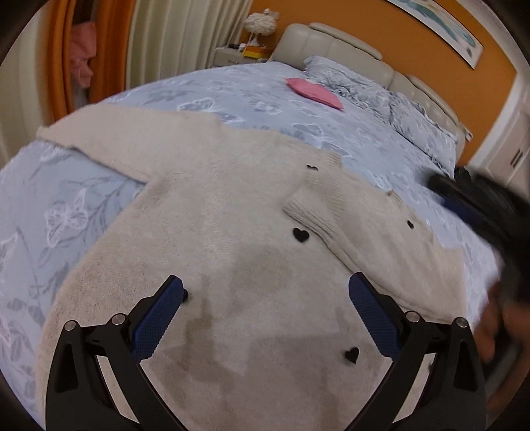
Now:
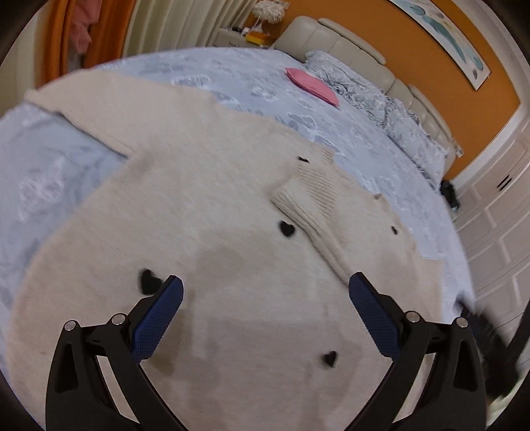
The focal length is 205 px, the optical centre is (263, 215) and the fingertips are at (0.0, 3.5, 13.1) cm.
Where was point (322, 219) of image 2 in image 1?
[334, 222]
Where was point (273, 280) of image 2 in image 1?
[290, 284]
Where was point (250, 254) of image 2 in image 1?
[266, 261]
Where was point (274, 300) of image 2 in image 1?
[292, 302]
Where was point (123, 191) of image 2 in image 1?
[143, 214]
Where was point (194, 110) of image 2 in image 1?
[202, 133]
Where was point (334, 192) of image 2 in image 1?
[343, 195]
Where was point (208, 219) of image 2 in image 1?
[224, 233]
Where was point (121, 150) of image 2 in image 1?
[138, 178]
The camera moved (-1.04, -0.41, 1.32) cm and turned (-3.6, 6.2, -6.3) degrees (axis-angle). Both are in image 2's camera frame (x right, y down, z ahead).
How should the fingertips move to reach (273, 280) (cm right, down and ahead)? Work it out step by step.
Match in image 1: (290, 284)
Lens distortion: small
With the camera's turn undone = (290, 284) rotated by (3.6, -6.2, 6.3) degrees = (261, 271)
Parallax in x = 261 - 273 = -12 px
Pixels from centre = 261 - 263 = -2 px
Depth = (focal length · move right - pixels from centre · move ahead) / parallax = (205 · (-1.04) - (-2) · 1.32) / (-12) = (-213.2 - (-2.64)) / (-12) = -210.56 / (-12) = 17.5 cm
Right of the camera ≈ 0.9 cm
Down from the camera ≈ 5.8 cm
From the fingertips = (right, down, depth) - fingertips = (0.9, 5.8, 17.5) - (0.0, 3.5, 13.1) = (0.9, 2.3, 4.4) cm
Would closing now pinch that exact spot? no
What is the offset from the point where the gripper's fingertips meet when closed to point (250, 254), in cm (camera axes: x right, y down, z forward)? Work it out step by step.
Match in image 1: (266, 261)
Lens distortion: small
With the camera's turn undone = (266, 261) rotated by (3.6, -6.2, 6.3) degrees = (240, 247)
Parallax in x = 240 - 250 = -10 px
Pixels from centre = 240 - 263 = -23 px
Depth = (focal length · move right - pixels from centre · move ahead) / parallax = (205 · (-1.04) - (-23) · 1.32) / (-10) = (-213.2 - (-30.36)) / (-10) = -182.84 / (-10) = 18.3 cm
Right of the camera = (x - centre x) · depth / focal length = (250 - 263) · 18.3 / 205 = -1.2 cm
Down from the camera = (y - centre y) · depth / focal length = (254 - 215) · 18.3 / 205 = 3.5 cm
From the fingertips = (right, down, depth) - fingertips = (-1.2, 3.5, 18.3) - (0.0, 3.5, 13.1) = (-1.2, 0.0, 5.2) cm
Would closing now pinch that exact spot? no
